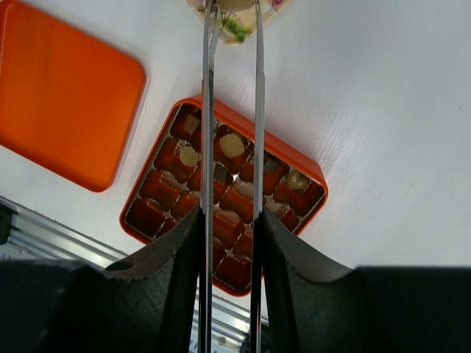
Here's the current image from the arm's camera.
[request] Suppose the lid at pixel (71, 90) gets flicked horizontally so it leaves the picture as soon as possible. Does it go left or right?
[reply] left
[request] Sorting detections by x descending, would the lid come after or before an object sitting exactly at the image centre?
[reply] after
